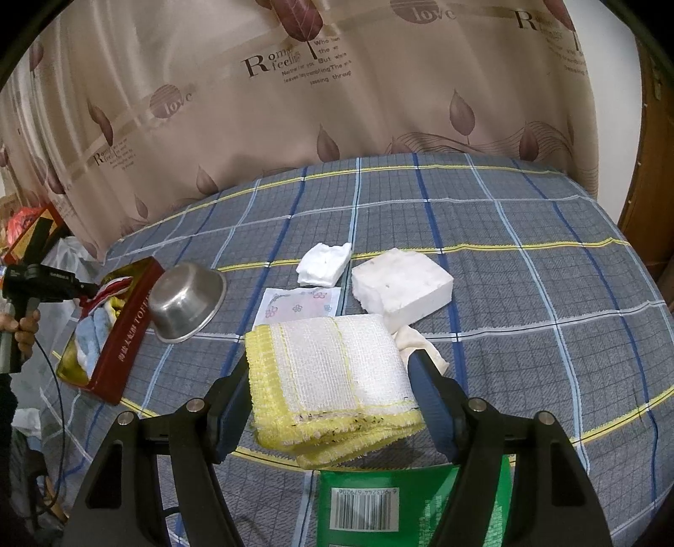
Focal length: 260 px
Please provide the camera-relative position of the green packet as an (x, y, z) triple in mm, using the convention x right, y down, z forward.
(13, 99, 83)
